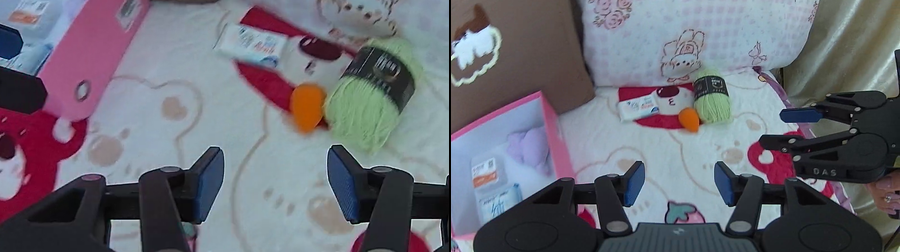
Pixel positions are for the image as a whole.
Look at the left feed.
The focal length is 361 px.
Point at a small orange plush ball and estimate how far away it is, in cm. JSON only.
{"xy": [307, 109], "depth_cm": 37.5}
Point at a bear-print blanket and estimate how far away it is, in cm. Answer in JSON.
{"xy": [181, 126], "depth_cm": 39.6}
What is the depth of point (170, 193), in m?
0.083
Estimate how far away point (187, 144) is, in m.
0.383
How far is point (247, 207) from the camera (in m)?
0.341
